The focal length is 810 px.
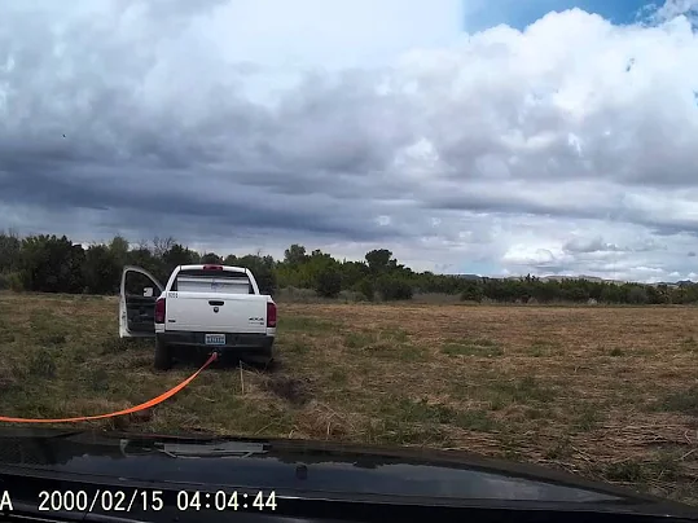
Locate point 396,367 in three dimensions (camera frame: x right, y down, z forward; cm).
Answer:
(90, 198, 1528)

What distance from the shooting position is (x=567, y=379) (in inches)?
547

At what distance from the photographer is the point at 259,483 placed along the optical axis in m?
3.20

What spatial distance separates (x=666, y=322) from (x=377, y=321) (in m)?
12.3

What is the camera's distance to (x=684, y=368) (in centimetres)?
1585

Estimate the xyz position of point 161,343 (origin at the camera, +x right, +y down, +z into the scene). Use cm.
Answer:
(-301, 132, 1301)

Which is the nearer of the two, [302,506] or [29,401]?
[302,506]

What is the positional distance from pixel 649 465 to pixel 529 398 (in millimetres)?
3941

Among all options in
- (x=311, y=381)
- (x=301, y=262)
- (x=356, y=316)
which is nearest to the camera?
(x=311, y=381)

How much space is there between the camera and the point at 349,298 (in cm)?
6016

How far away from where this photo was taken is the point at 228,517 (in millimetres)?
2683

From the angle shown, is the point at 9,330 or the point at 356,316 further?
the point at 356,316

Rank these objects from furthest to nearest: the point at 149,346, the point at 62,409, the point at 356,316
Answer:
1. the point at 356,316
2. the point at 149,346
3. the point at 62,409

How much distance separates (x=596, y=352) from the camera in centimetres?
1884

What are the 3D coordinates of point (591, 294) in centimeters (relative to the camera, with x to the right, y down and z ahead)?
(2158, 295, 7267)

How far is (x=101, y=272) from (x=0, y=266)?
11.0m

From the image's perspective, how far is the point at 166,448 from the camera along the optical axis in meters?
3.86

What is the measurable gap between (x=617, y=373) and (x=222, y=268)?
7508 mm

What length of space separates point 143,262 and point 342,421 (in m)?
31.3

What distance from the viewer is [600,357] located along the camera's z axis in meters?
17.7

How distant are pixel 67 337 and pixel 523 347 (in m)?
10.7

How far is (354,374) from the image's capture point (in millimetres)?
13916

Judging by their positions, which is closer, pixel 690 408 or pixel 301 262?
pixel 690 408
